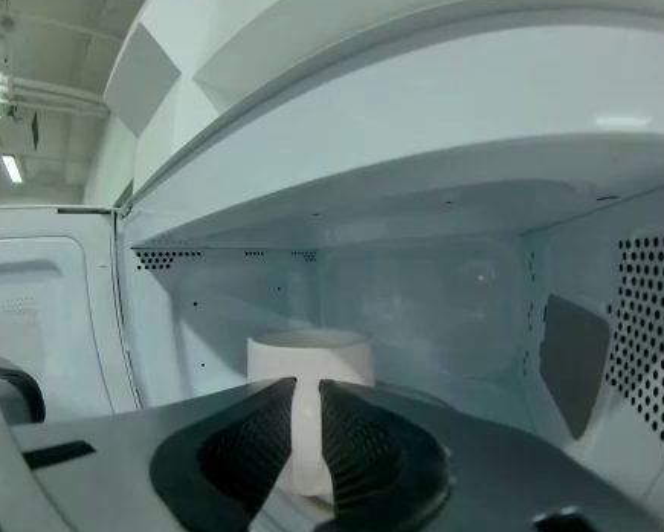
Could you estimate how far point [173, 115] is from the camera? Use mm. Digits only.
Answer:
441
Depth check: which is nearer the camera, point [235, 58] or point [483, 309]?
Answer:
point [483, 309]
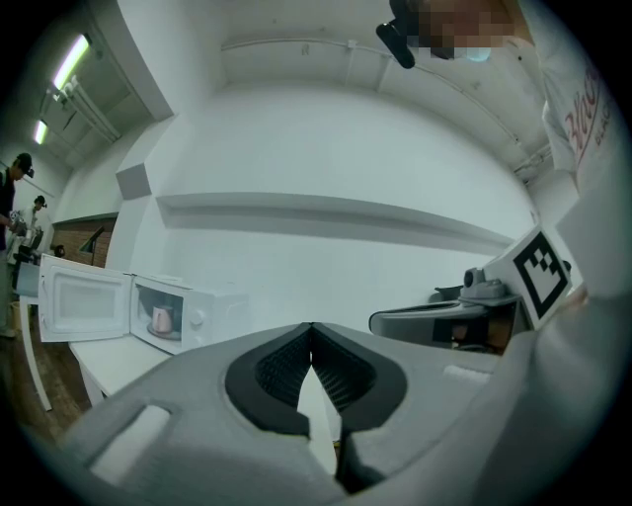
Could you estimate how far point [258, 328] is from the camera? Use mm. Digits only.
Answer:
673
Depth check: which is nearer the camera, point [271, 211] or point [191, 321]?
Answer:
point [191, 321]
